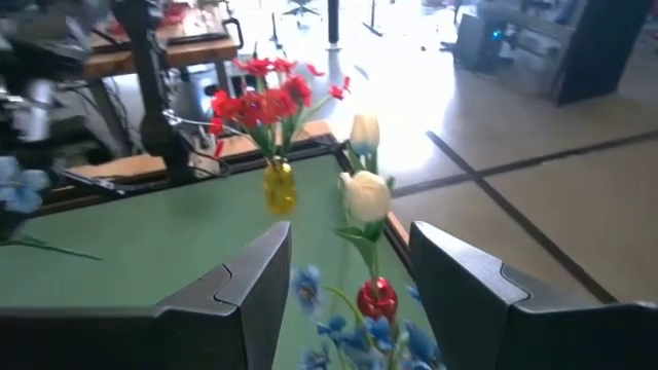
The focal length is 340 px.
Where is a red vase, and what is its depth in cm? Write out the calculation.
Pixel: (375, 306)
Endpoints: (357, 293), (396, 302)
Size in pixels = √((396 - 357)² + (302 - 293)²) = 40 px
Actual size ≈ 4.7 cm
Depth = focal length × actual size / size in pixels = 340 × 4.7 / 40 = 40.0 cm
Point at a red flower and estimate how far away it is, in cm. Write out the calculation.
Pixel: (302, 93)
Endpoints: (288, 78), (310, 101)
Size in pixels = √((310 - 288)² + (101 - 78)²) = 32 px
Actual size ≈ 5.3 cm
Depth = focal length × actual size / size in pixels = 340 × 5.3 / 32 = 56.3 cm
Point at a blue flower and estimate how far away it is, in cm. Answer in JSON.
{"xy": [22, 183], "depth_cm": 31.3}
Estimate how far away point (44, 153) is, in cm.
32.4
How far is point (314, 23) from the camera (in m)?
4.346
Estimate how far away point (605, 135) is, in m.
2.397
